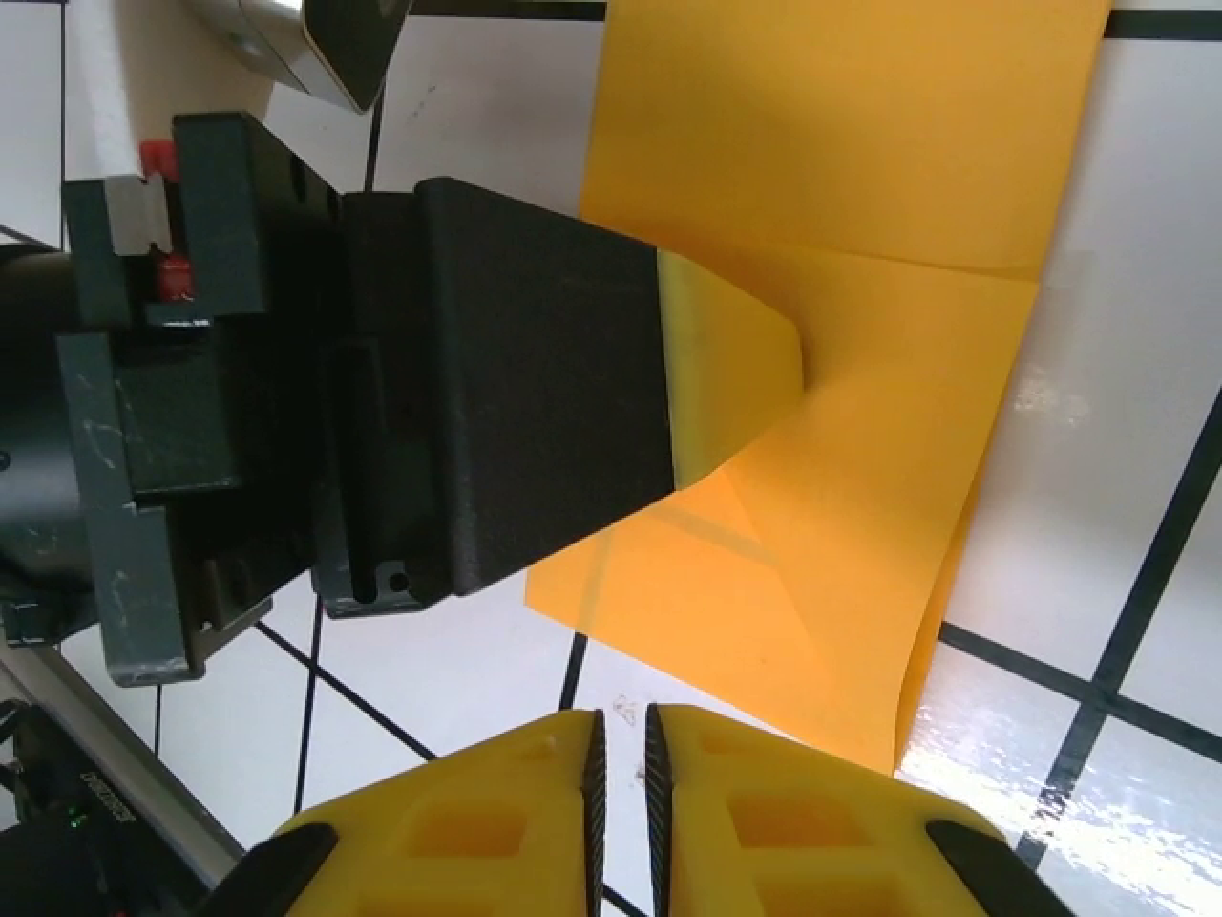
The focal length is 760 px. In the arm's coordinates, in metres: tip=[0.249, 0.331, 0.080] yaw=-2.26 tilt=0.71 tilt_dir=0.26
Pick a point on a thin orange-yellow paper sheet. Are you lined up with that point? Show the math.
Thin orange-yellow paper sheet: pixel (860, 157)
Going straight down, the gripper lands at: (822, 615)
Offset right in the picture ~ 0.009 m
Offset up in the picture ~ 0.085 m
Picture right, in the arm's axes = (cos(yaw), sin(yaw)) = (cos(-2.26), sin(-2.26)) = (-0.636, -0.772)
Picture up, in the arm's axes = (-sin(yaw), cos(yaw)) = (0.772, -0.636)
Move = offset right * picture right + offset up * picture up = 0.009 * (-0.636, -0.772) + 0.085 * (0.772, -0.636) = (0.060, -0.061) m
Goal = tip + move = (0.249, 0.331) + (0.060, -0.061) = (0.309, 0.270) m
Distance to move = sqrt(0.060**2 + (-0.061)**2) = 0.086 m
Lined up (within 0.02 m)? 0.086 >= 0.02, so no
